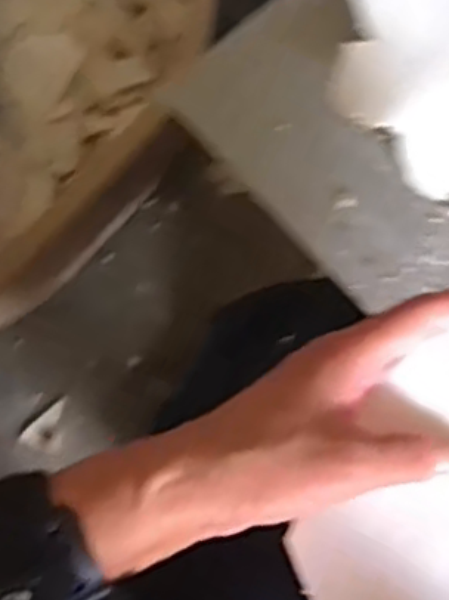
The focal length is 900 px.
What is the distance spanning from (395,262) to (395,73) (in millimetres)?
107

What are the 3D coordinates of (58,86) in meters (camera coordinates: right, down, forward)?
(-0.147, -0.191, 0.804)

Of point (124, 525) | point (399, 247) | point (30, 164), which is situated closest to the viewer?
point (124, 525)

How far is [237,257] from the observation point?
1.065m

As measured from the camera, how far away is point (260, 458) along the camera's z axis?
0.331 meters

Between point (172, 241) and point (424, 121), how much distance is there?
24.29 inches

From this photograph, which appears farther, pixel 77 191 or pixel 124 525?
pixel 77 191

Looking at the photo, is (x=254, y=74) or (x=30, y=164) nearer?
(x=254, y=74)

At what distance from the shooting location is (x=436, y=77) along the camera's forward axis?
488mm

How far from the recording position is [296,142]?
0.504m

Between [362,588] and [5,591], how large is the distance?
0.133m

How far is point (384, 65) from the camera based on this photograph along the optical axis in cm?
48.8

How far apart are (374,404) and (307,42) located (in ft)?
0.797

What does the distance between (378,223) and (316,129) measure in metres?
0.066

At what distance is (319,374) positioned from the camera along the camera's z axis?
13.67 inches

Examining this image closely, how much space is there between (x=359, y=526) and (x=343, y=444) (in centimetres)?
4.2

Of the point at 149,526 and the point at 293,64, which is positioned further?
the point at 293,64

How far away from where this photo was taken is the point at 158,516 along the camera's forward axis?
0.334 metres

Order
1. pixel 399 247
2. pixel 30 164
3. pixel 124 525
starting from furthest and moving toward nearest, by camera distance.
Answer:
pixel 30 164, pixel 399 247, pixel 124 525

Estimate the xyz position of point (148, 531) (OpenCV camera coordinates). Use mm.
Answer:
(-26, 82, 336)

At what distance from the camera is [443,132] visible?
1.600 feet

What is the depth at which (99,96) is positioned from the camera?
0.836 meters

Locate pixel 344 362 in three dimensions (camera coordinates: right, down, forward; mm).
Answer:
(47, 24, 353)
